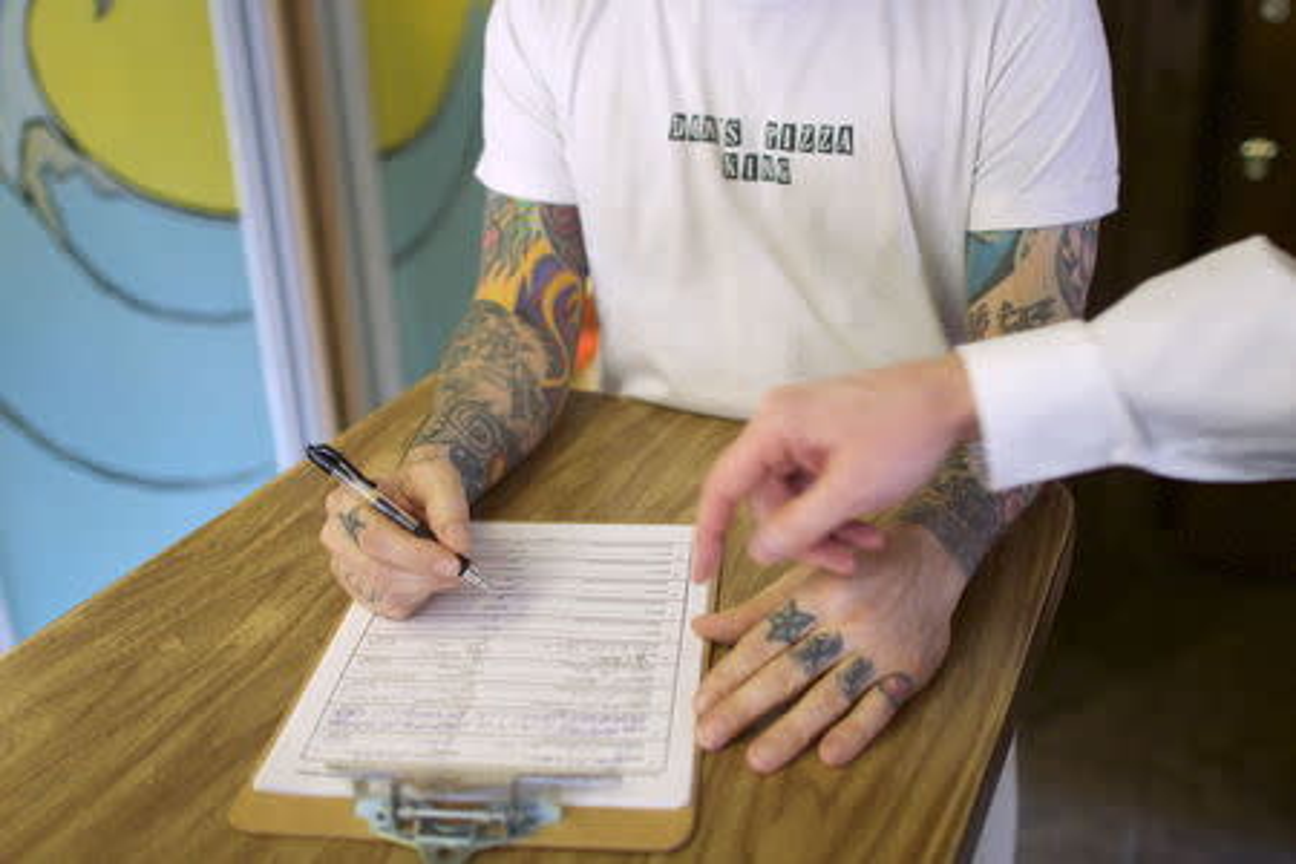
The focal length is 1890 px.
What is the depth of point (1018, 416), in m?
0.973
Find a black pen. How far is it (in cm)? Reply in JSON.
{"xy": [381, 502], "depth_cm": 114.3}
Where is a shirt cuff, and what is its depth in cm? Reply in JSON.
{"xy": [1046, 407], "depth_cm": 97.2}
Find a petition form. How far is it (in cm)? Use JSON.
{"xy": [519, 672], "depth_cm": 105.1}
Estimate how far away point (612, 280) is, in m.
1.428
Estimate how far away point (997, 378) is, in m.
0.973
